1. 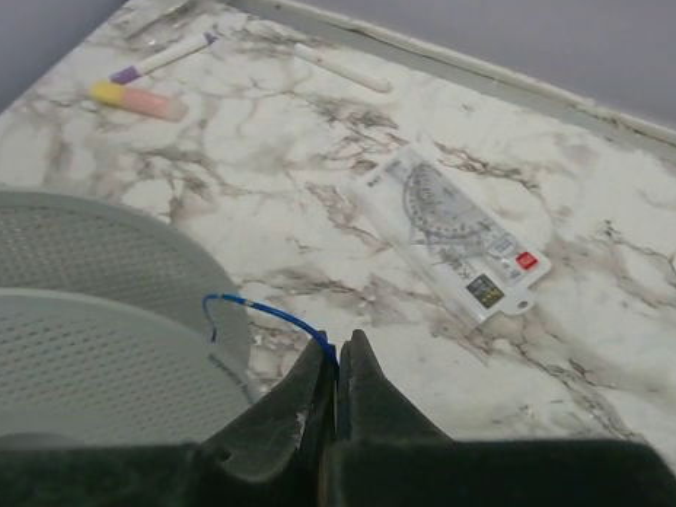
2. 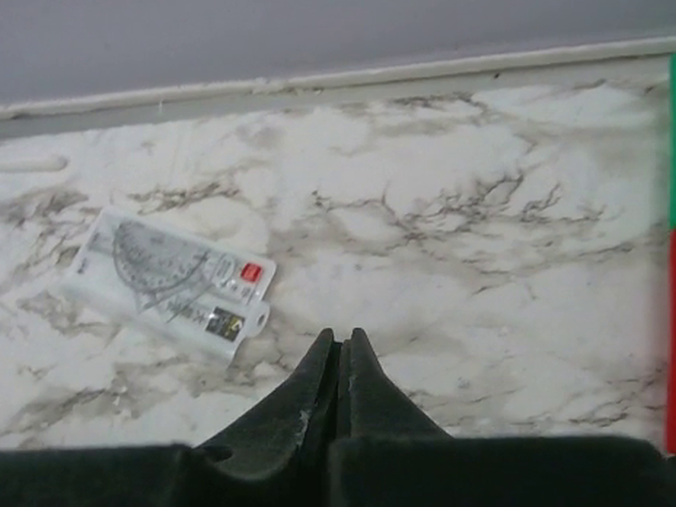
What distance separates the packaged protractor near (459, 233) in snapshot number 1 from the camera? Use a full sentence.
The packaged protractor near (459, 233) in snapshot number 1 appears at a camera distance of 46cm.
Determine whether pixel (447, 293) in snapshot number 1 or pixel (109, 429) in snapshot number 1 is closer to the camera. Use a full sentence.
For pixel (447, 293) in snapshot number 1 versus pixel (109, 429) in snapshot number 1, closer to the camera is pixel (109, 429) in snapshot number 1.
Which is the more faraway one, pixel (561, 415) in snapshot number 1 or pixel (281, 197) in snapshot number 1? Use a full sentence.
Comparing pixel (281, 197) in snapshot number 1 and pixel (561, 415) in snapshot number 1, the more distant object is pixel (281, 197) in snapshot number 1.
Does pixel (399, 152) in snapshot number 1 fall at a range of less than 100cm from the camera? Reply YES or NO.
YES.
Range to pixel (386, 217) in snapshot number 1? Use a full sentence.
Pixel (386, 217) in snapshot number 1 appears at a camera distance of 49cm.
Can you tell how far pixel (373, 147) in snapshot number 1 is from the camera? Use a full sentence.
In camera coordinates, pixel (373, 147) in snapshot number 1 has a depth of 53cm.
